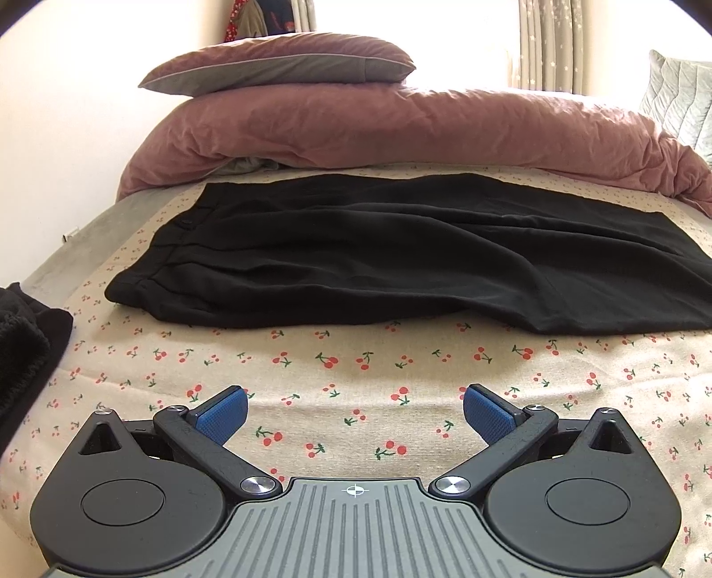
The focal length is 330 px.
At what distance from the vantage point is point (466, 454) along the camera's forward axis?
186 mm

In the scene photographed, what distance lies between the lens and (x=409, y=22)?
69.76 inches

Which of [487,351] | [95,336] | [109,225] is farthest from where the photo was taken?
[109,225]

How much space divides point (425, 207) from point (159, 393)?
1.136ft

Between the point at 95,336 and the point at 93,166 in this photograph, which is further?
the point at 93,166

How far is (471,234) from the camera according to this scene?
0.34 m

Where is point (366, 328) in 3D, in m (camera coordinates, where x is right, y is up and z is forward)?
(0.007, -0.019, 0.281)

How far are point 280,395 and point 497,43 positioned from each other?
278.9 centimetres

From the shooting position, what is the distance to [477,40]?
1779mm

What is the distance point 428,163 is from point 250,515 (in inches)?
27.36

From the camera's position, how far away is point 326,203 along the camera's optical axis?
1.506 feet

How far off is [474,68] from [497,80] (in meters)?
0.20

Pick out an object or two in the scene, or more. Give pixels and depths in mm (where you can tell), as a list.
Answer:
- pillow (276,62): 585 mm
- mauve duvet (401,129): 567 mm
- cherry-print bed sheet (356,365): 251 mm
- dark garment (22,347)

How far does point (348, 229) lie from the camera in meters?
0.38

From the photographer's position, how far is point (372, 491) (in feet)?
0.20

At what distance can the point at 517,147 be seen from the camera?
58.2 centimetres

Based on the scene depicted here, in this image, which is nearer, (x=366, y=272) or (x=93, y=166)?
(x=366, y=272)

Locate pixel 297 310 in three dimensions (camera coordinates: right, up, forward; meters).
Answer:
(-0.054, -0.003, 0.293)
